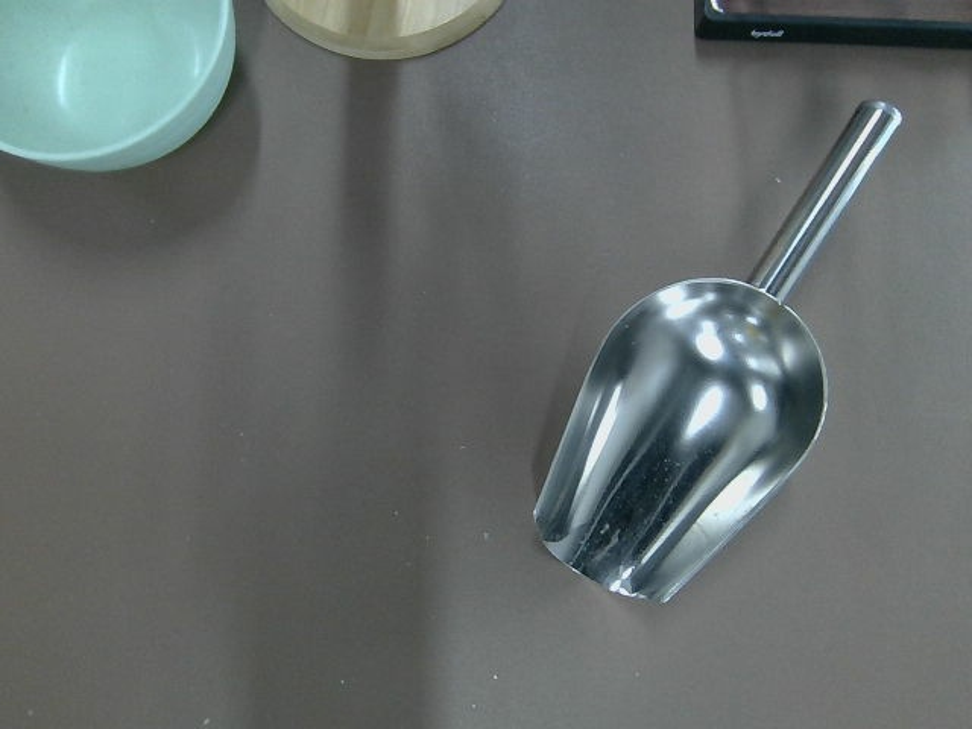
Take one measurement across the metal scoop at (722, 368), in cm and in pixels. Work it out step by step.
Real size ≈ 23.8 cm
Endpoints: (591, 577), (889, 104)
Apparent size = sqrt((889 - 591)^2 + (577 - 104)^2) = 559 px
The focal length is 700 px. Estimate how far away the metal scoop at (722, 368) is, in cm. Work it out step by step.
Depth = focal length * real size / apparent size = 700 * 23.8 / 559 = 29.8 cm
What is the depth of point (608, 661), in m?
0.322
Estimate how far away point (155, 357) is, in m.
0.340
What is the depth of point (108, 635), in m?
0.325
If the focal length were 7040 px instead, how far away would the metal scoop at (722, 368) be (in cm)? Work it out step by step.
Depth = focal length * real size / apparent size = 7040 * 23.8 / 559 = 299.7 cm
